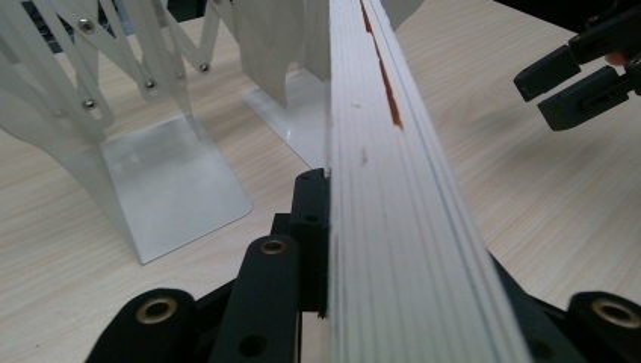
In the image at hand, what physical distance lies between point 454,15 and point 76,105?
1.602 ft

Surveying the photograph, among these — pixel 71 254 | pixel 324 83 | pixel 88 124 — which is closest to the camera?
pixel 71 254

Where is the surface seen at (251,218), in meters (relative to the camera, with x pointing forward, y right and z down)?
(0.242, -0.051, 0.027)

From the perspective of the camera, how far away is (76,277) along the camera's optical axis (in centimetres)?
20.9

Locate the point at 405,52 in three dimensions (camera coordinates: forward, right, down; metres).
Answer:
(0.407, 0.106, -0.161)

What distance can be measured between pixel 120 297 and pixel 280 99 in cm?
19.3

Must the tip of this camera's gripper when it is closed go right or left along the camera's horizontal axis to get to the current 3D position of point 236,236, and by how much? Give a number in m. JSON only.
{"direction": "left", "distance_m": 0.069}

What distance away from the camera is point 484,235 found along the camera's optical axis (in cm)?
23.9

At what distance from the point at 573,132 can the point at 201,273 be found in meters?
0.357

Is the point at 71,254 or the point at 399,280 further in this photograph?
the point at 71,254

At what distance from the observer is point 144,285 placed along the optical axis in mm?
207

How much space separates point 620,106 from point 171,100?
0.470 m

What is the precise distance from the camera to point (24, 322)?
190mm

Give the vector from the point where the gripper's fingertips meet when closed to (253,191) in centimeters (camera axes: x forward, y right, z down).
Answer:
(14.5, -6.3, 0.0)

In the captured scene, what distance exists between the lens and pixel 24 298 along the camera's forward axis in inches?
7.83

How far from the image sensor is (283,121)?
0.313m

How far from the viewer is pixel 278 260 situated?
7.9 cm

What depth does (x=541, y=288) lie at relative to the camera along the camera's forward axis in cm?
21.4

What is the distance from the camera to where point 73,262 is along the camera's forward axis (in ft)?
0.705

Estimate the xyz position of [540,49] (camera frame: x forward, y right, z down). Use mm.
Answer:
(425, 287, -173)

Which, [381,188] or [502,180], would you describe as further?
[502,180]

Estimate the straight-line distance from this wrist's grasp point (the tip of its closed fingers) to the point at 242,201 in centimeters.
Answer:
15.4

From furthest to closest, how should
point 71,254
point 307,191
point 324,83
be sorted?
point 324,83
point 71,254
point 307,191

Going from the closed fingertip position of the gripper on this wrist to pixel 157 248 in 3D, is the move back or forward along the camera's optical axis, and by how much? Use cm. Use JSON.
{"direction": "forward", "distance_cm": 10.9}

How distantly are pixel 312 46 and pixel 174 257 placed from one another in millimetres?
244

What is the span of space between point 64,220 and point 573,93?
34.9cm

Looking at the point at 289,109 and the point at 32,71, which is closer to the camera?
the point at 32,71
